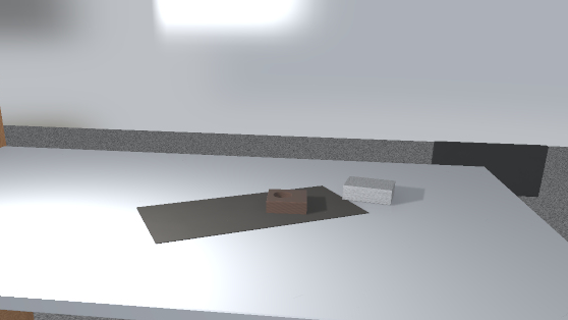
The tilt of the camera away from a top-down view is 76 deg.
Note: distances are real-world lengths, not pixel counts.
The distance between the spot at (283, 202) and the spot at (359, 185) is 213 mm.
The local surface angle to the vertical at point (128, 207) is 90 deg.
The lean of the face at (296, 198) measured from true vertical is 88 deg.
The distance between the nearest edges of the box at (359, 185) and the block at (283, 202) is 91 mm.
